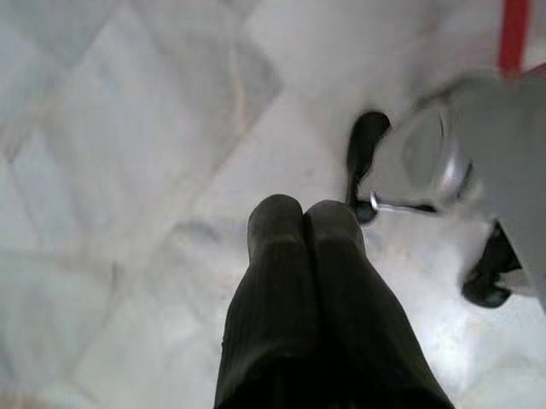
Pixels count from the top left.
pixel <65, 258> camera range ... 666 mm.
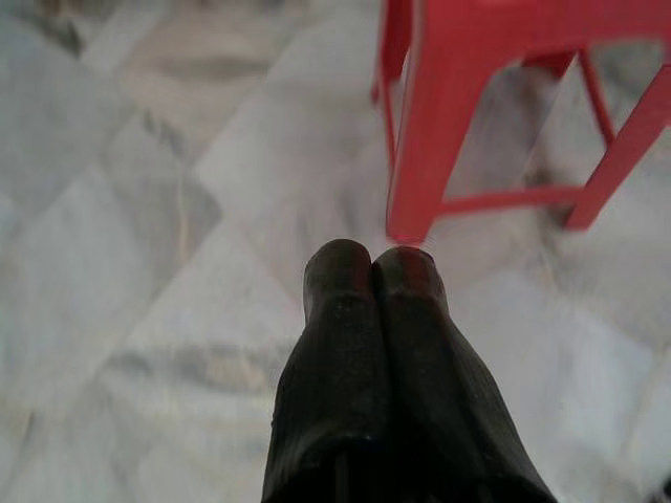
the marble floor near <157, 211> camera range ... 817 mm.
